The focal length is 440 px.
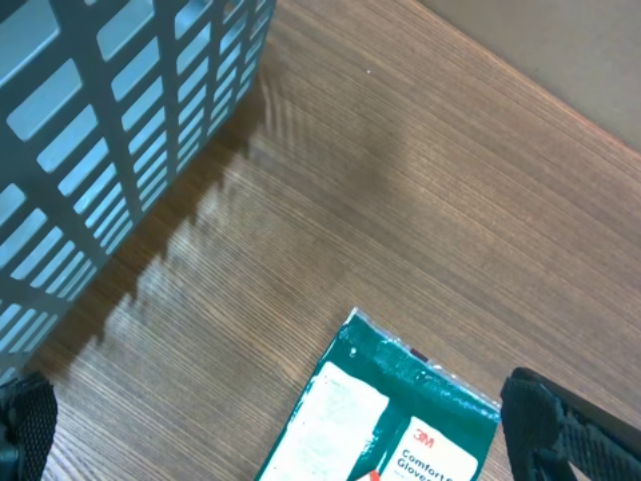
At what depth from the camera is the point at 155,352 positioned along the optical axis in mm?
300

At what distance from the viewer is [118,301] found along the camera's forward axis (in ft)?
0.998

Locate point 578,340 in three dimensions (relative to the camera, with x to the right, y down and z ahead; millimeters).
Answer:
(212, 82, 375)

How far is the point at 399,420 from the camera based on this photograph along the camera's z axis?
30.8cm

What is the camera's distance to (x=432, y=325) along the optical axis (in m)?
0.351

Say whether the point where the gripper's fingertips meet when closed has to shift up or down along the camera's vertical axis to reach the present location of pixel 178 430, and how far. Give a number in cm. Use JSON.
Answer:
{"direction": "down", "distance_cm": 9.6}

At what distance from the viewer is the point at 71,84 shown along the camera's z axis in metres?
0.127

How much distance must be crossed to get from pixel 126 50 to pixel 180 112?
0.083 m

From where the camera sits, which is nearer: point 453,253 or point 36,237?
point 36,237

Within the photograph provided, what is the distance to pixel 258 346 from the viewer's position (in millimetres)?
317

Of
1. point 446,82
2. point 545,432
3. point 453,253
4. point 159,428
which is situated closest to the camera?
point 545,432

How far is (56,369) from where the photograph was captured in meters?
0.282

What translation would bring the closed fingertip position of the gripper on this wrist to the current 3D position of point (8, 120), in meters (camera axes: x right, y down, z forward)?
(-0.076, -0.067, 0.017)

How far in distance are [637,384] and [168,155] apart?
40.6 cm

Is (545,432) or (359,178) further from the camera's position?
(359,178)

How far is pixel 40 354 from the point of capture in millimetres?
282

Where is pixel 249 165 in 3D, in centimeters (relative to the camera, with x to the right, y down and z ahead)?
(-6.0, -6.3, 36.0)

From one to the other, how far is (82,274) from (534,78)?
45.4 cm

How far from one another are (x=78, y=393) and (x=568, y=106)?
1.665 ft

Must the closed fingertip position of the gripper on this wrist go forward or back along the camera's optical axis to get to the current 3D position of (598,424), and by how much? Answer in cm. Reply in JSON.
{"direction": "back", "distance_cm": 2.1}

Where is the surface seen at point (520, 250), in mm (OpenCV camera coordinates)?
(171, 9, 390)

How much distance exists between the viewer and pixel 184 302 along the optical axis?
0.314 metres

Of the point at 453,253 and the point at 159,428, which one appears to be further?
the point at 453,253

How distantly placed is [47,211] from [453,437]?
294 millimetres

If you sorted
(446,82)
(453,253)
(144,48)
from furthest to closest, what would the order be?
(446,82)
(453,253)
(144,48)

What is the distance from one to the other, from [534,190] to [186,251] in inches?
12.42

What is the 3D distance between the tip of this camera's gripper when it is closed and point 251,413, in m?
0.228
